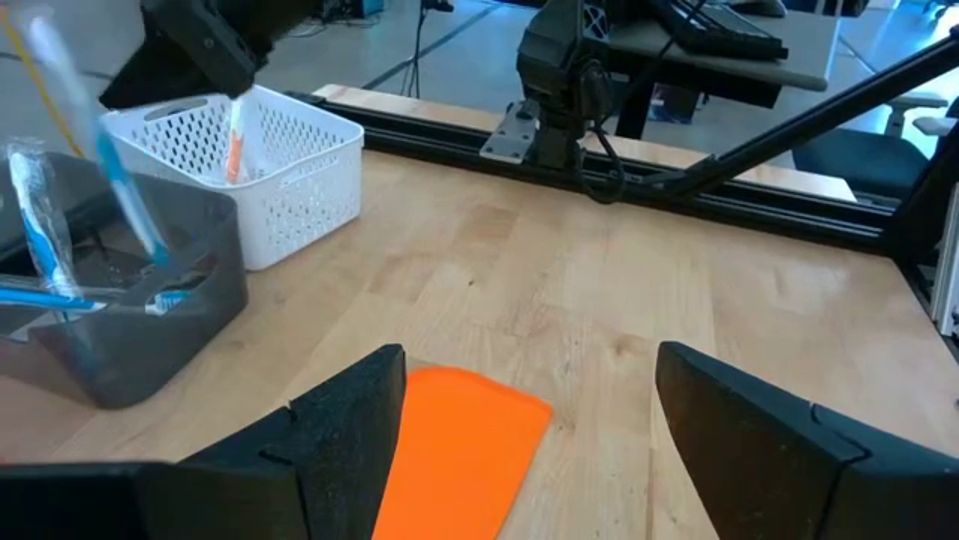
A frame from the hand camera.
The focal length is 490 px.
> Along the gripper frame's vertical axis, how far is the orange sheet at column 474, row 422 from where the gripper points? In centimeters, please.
down by 13.4
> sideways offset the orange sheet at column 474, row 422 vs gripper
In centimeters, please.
left by 1.6
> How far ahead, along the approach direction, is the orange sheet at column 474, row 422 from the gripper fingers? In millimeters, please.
157
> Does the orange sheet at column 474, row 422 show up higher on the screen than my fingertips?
no
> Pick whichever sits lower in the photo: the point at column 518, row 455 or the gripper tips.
the point at column 518, row 455
